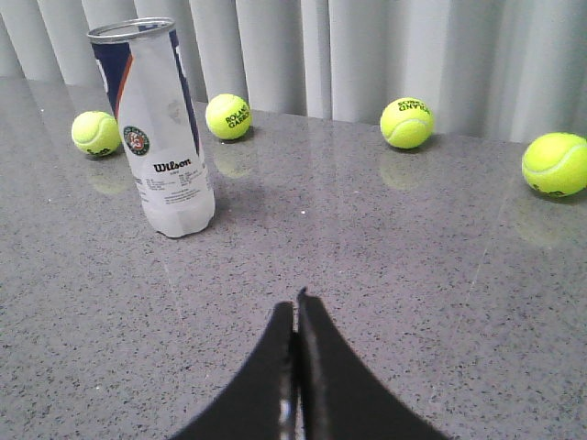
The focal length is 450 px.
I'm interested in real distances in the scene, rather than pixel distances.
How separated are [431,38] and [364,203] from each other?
0.260m

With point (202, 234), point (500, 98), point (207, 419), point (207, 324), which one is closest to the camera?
point (207, 419)

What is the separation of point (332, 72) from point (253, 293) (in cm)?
42.8

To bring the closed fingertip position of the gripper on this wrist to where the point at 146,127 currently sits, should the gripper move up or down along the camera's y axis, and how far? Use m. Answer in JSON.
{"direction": "up", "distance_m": 0.104}

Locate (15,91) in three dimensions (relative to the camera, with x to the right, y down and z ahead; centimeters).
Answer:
(-61.1, -26.2, 101.1)

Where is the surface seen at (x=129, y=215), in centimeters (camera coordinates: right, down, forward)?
(-18.7, 0.7, 52.8)

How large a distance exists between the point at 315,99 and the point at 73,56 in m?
0.587

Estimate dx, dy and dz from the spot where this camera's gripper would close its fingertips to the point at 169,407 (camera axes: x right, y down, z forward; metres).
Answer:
(-0.086, 0.103, 0.194)

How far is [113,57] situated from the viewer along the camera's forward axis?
36.6 centimetres

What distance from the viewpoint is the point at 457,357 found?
0.327m

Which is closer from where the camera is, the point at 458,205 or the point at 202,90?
the point at 458,205

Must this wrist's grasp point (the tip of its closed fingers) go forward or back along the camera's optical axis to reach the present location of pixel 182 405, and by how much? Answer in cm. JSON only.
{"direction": "forward", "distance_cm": 19.5}

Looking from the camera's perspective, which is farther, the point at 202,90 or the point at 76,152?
the point at 202,90

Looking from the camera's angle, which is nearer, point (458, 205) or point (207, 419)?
point (207, 419)

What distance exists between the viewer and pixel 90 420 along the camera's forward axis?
307mm

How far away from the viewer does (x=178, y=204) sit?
1.485 feet

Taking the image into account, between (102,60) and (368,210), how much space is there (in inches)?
11.79

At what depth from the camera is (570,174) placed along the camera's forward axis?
0.461 metres

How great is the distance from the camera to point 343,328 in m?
0.358

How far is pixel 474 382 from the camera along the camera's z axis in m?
0.309

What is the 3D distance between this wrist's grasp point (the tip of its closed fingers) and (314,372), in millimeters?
36

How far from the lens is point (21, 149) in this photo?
71.9cm

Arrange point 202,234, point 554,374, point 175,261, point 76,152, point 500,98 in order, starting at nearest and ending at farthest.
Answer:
1. point 554,374
2. point 175,261
3. point 202,234
4. point 500,98
5. point 76,152

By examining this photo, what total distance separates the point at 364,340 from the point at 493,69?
0.447 m

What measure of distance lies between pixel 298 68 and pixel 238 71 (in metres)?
0.118

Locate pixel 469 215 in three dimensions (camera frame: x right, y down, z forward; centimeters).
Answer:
(18.8, 0.7, 47.7)

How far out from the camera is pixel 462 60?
1.997 ft
